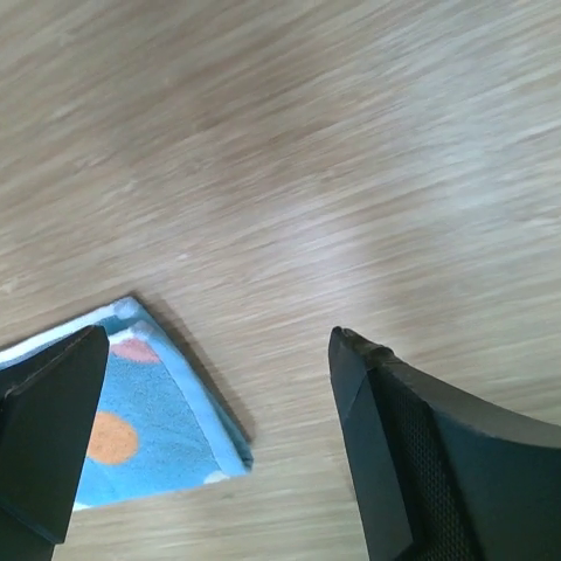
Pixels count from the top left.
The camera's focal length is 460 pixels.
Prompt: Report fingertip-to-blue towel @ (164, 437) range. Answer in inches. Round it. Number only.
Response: 6

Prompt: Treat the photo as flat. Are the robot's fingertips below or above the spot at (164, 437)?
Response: above

